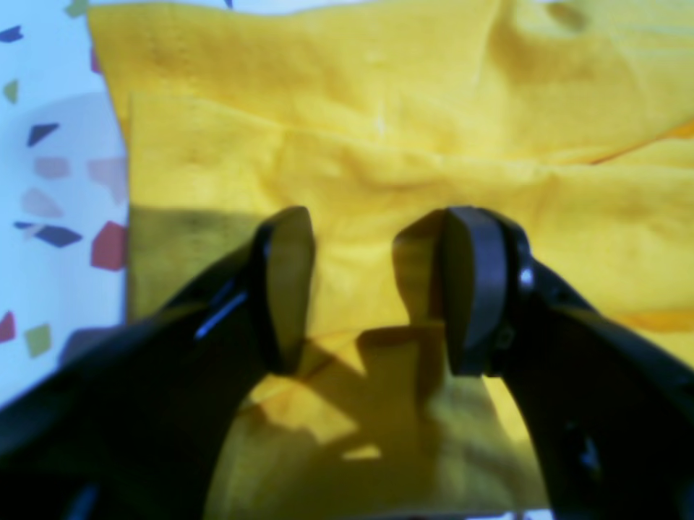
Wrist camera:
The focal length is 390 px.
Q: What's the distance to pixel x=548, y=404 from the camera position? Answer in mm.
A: around 76 millimeters
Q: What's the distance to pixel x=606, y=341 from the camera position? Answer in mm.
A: around 62 millimeters
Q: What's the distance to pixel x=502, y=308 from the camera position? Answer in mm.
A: around 81 millimeters
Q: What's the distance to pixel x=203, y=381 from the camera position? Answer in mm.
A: around 79 millimeters
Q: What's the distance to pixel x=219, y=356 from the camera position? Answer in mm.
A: around 82 millimeters
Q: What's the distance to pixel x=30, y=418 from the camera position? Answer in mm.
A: around 53 millimeters
